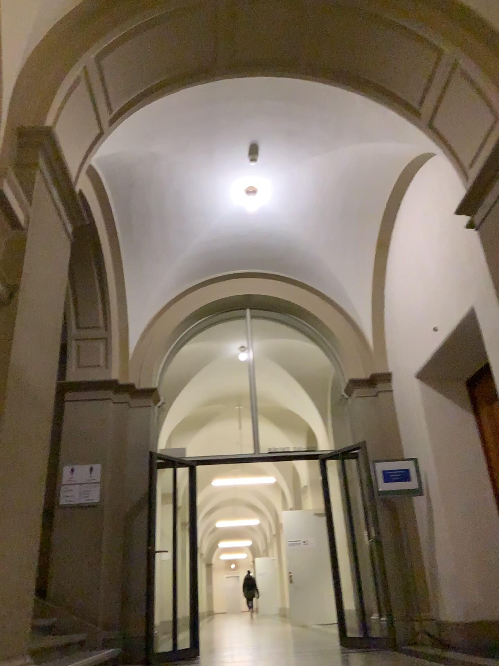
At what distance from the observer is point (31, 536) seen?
2.66m

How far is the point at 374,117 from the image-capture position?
4926 millimetres

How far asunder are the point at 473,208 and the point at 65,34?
300cm

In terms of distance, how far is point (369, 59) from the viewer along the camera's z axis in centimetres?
428

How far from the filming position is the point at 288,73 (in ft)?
14.9

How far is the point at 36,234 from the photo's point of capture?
3055 millimetres

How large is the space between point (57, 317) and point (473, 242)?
3.40 m

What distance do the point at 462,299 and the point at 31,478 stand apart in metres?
3.77

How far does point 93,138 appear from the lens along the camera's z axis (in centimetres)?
407

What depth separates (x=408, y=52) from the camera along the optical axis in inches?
160

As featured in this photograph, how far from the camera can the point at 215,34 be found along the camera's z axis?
4297mm

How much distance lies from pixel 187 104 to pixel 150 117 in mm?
346

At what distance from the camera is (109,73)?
3.94 meters

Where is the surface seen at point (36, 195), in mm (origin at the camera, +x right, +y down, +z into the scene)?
(-1192, -736, 3115)

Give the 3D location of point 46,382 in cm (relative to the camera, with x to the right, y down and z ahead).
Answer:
(-112, 31, 308)

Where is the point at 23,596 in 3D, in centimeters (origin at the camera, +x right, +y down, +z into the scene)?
(-104, 125, 257)
